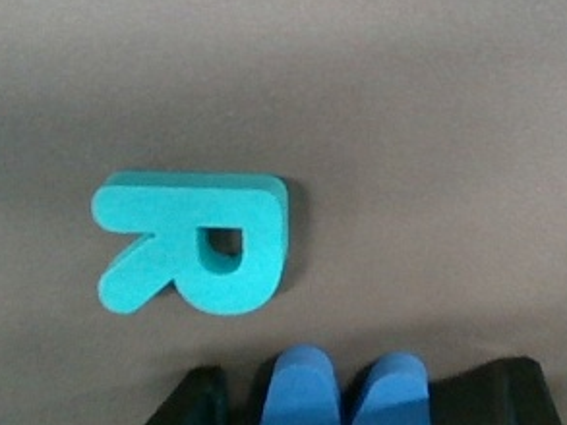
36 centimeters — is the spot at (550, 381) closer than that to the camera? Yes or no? Yes
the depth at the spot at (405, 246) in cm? 14 centimeters
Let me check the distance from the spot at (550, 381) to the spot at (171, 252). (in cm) 8 centimeters
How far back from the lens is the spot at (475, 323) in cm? 15 centimeters
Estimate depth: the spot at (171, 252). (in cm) 14 centimeters
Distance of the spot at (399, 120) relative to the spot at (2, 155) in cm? 7 centimeters
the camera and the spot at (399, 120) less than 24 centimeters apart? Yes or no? Yes
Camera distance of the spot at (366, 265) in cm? 15 centimeters
